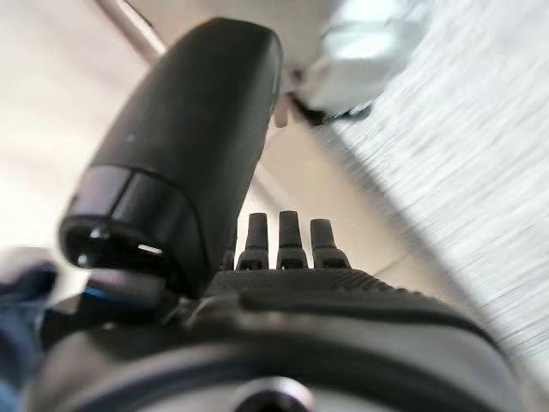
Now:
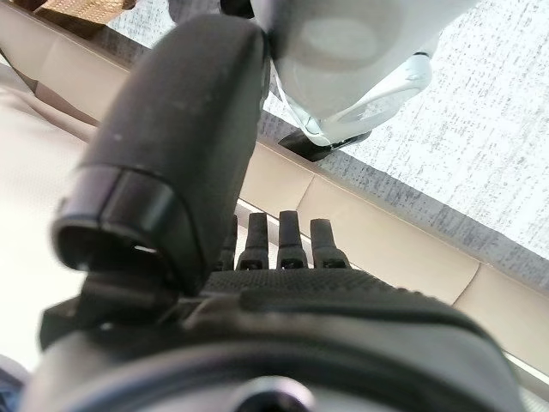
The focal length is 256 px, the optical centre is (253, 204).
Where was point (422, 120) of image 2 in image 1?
[415, 125]
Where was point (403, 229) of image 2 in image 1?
[342, 197]
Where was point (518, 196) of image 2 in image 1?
[463, 229]
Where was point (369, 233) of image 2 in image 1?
[312, 189]
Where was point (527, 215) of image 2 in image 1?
[462, 249]
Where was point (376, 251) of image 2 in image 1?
[311, 208]
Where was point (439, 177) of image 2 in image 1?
[405, 184]
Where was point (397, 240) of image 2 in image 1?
[333, 205]
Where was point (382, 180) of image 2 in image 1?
[355, 167]
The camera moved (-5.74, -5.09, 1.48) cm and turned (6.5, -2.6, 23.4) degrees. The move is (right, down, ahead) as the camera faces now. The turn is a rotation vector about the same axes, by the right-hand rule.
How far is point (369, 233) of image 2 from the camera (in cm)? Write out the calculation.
Same point in image 1: (312, 189)
Lens distortion: small
Corrected for the turn = (312, 189) rotated by (-6.5, 2.6, -23.4) degrees = (319, 193)
Shift in x = 319 - 369 = -50 px
Pixels from centre = 319 - 253 = 66 px
Depth = (focal length * move right - pixels from centre * move ahead) / shift = (256 * (-5.74) - 66 * 1.48) / (-50) = (-1469.44 - 97.68) / (-50) = -1567.12 / (-50) = 31.3 cm
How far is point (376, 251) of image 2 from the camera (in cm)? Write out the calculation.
Same point in image 1: (311, 208)
Lens distortion: small
Corrected for the turn = (311, 208) rotated by (-6.5, 2.6, -23.4) degrees = (326, 210)
Shift in x = 326 - 376 = -50 px
Pixels from centre = 326 - 253 = 73 px
Depth = (focal length * move right - pixels from centre * move ahead) / shift = (256 * (-5.74) - 73 * 1.48) / (-50) = (-1469.44 - 108.04) / (-50) = -1577.48 / (-50) = 31.5 cm
